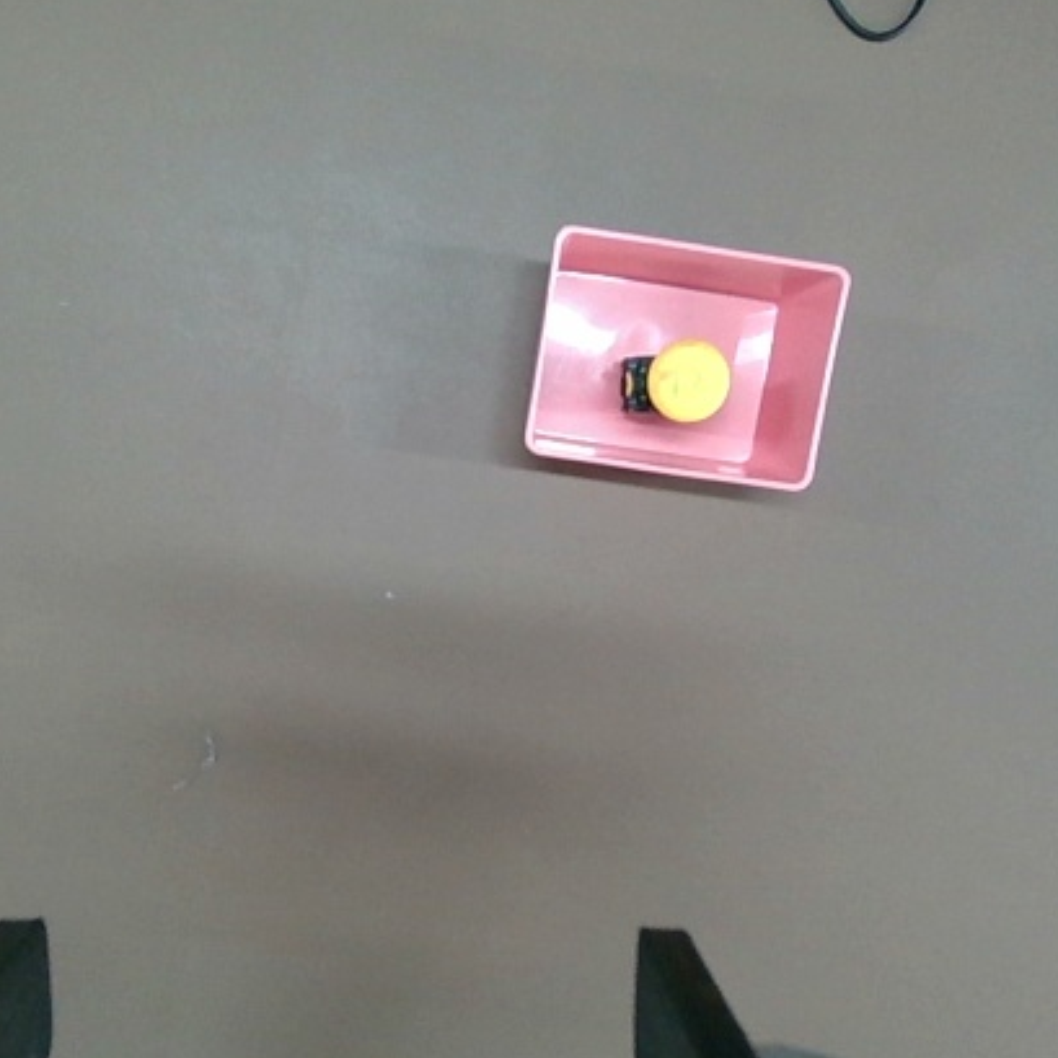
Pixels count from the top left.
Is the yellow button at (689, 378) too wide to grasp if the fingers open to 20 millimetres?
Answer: yes
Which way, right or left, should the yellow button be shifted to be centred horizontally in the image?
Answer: left
